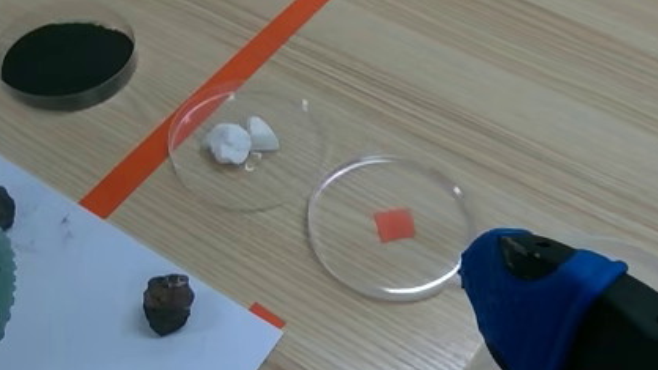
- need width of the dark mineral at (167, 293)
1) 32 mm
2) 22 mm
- 2
